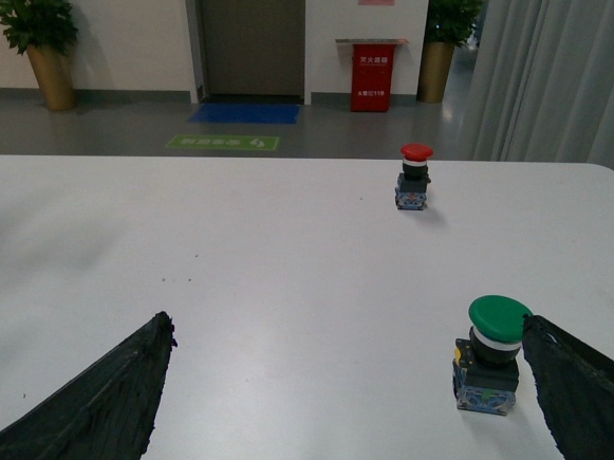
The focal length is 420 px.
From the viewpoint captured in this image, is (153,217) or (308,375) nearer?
(308,375)

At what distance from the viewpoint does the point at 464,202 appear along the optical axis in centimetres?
53.5

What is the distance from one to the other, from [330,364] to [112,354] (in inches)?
9.80

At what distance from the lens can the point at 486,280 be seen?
401 mm

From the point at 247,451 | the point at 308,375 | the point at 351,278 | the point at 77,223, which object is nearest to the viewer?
the point at 247,451

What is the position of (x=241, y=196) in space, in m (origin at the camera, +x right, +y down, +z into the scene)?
(-0.086, -0.044, 0.549)

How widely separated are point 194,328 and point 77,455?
289mm

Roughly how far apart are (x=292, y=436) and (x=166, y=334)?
0.651 feet

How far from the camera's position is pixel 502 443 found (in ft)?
0.85

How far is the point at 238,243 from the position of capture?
453mm

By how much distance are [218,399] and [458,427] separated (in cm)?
15.9

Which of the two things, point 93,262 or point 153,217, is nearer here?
point 93,262

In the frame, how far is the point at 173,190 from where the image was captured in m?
0.56

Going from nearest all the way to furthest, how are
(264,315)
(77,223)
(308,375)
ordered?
(308,375) < (264,315) < (77,223)

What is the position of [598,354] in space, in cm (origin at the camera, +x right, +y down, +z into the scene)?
(5.9, 2.5, 8.4)

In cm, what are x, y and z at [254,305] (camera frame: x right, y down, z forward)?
(-4.6, 6.6, 36.9)

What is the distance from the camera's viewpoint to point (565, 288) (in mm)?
393

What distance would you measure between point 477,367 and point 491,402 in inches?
1.12

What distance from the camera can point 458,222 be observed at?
0.49 meters

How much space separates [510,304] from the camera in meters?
0.25

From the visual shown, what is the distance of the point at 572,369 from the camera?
8.2cm

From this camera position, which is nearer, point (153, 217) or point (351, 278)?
point (351, 278)

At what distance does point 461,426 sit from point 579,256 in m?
0.27
